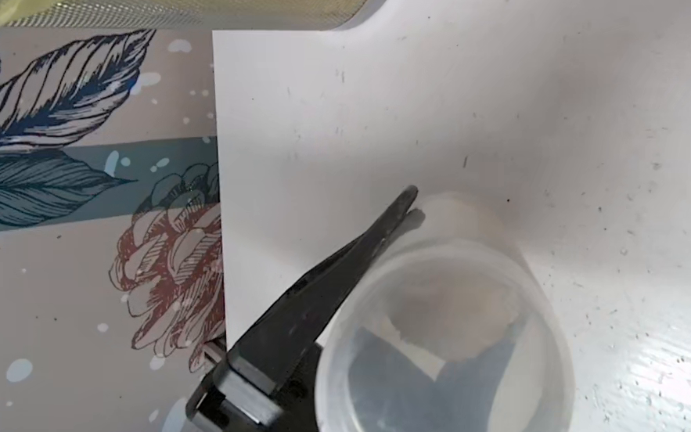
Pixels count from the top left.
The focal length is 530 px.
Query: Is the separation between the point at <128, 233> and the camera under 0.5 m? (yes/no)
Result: no
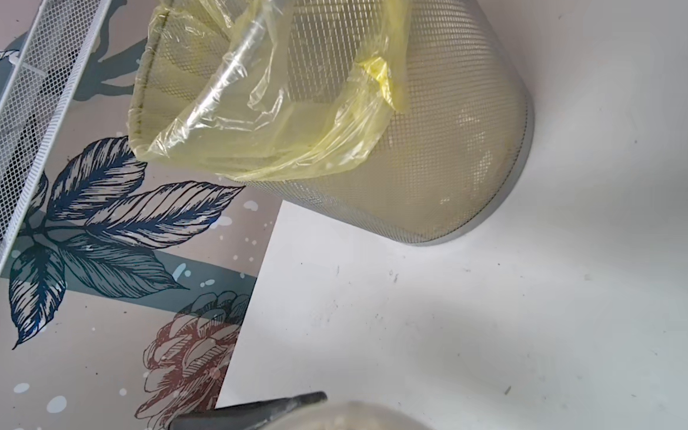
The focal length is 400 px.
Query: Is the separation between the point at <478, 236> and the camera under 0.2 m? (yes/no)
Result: no
